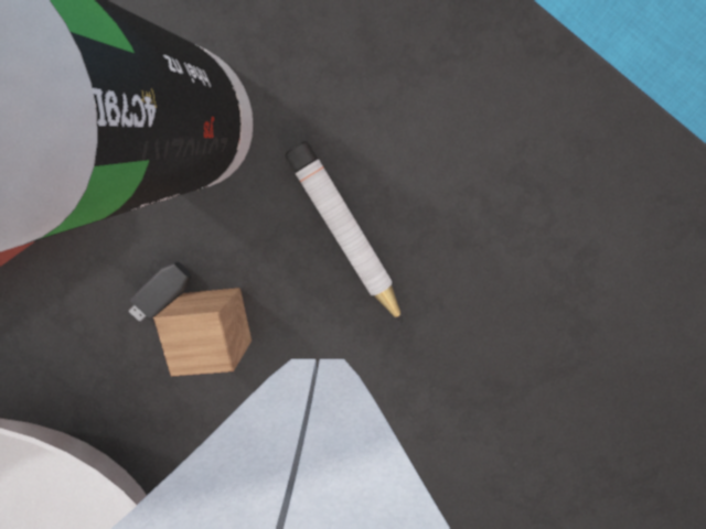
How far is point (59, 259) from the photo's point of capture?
0.663 ft

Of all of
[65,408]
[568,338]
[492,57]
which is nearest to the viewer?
[492,57]

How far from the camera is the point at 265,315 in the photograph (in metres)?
0.206

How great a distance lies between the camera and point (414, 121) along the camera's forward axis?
6.84 inches

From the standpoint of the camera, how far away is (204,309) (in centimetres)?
17.9

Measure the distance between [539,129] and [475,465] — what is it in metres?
0.180

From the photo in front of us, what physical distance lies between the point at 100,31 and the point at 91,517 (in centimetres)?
28.6

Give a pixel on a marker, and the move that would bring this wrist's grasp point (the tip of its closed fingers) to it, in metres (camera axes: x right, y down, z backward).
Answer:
(342,225), offset (0.003, -0.042, -0.091)

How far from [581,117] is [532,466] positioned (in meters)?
0.184

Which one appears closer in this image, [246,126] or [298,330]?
[246,126]

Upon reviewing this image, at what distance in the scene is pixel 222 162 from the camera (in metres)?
0.156

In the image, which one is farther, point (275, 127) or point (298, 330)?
point (298, 330)

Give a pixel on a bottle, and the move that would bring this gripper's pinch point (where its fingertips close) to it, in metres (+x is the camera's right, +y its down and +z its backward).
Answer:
[106,116], offset (-0.042, -0.054, 0.006)

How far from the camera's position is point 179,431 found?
23.1 centimetres

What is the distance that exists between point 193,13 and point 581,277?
206mm

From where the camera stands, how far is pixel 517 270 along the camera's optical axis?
0.192 meters

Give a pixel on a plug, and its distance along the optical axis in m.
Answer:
(160, 291), 0.196 m

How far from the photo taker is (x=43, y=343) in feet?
0.714

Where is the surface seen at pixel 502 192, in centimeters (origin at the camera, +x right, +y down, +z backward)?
(6.7, -3.2, -18.1)

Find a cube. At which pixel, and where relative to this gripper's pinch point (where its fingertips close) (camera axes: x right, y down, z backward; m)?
(204,332), offset (-0.058, 0.005, -0.090)

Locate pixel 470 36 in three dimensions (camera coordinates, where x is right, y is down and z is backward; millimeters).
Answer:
(47, -92, -163)
